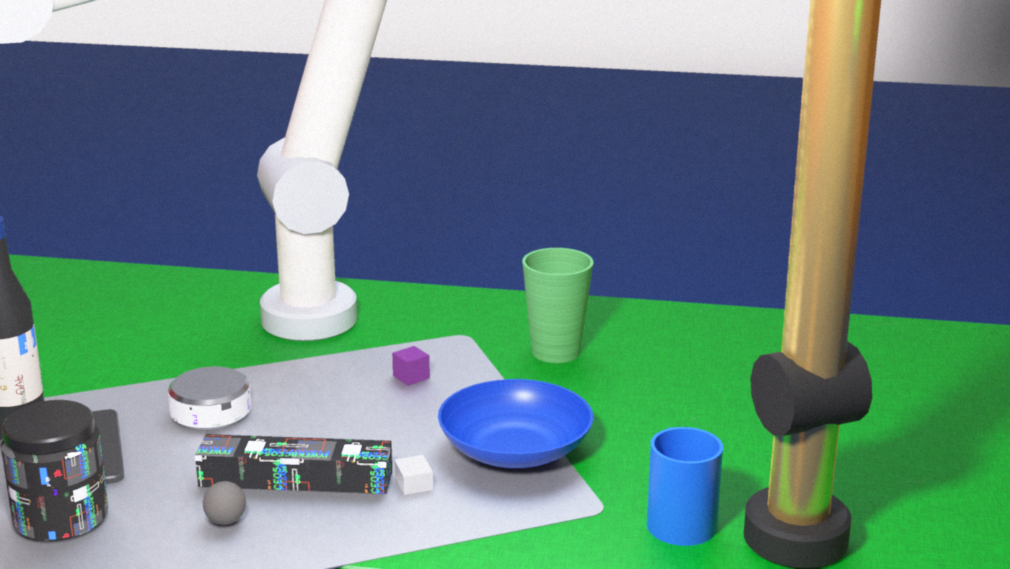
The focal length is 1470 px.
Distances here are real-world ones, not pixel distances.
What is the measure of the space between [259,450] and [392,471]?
132mm

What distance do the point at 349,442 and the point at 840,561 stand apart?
0.48 metres

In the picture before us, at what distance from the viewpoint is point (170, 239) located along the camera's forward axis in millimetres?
4188

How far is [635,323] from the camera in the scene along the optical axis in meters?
1.78

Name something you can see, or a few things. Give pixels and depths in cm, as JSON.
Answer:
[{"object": "ball", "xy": [224, 502], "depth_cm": 134.6}, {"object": "cup", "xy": [557, 301], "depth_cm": 164.2}]

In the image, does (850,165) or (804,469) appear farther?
(804,469)

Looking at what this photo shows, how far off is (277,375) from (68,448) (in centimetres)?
36.5

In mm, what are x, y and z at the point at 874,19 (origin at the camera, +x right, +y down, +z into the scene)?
(286, -205, 1140)

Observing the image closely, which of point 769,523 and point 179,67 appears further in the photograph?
point 179,67

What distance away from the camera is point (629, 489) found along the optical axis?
1.43 m

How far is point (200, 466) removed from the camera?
1.42 meters

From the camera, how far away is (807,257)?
1.22 metres

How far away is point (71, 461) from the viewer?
1312mm

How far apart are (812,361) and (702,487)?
0.16m

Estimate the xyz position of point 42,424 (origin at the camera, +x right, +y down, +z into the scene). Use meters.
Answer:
(-0.417, 0.126, 1.324)

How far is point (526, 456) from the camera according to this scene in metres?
1.42

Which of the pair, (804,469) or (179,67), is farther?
(179,67)

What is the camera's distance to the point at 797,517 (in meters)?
1.31
